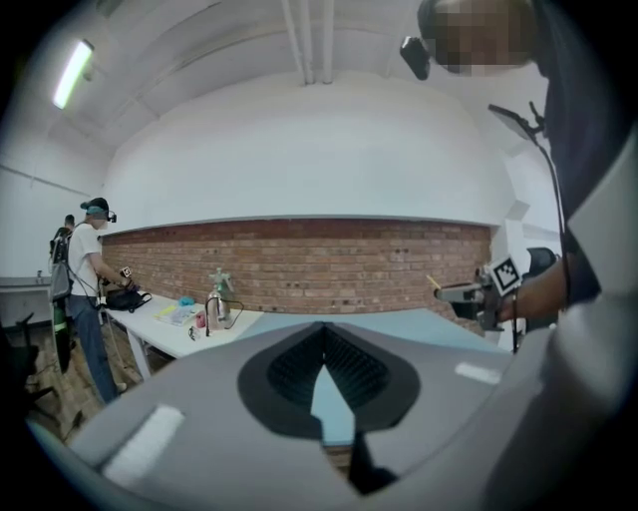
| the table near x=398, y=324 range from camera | 29.8 inches |
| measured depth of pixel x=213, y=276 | 36.4 inches |
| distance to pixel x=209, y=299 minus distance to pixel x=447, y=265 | -11.9 inches |
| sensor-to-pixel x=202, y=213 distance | 35.7 inches |
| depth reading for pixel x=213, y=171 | 36.0 inches |
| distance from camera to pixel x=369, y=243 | 39.3 inches |
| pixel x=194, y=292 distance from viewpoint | 40.3 inches |
